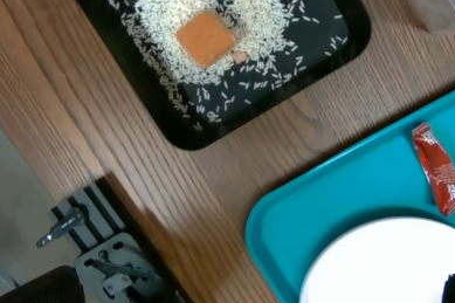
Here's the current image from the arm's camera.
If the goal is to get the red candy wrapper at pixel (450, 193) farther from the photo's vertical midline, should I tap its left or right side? Left.
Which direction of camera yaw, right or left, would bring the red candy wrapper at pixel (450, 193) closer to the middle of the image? Right.
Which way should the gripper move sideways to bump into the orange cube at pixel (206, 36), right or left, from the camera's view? Left.
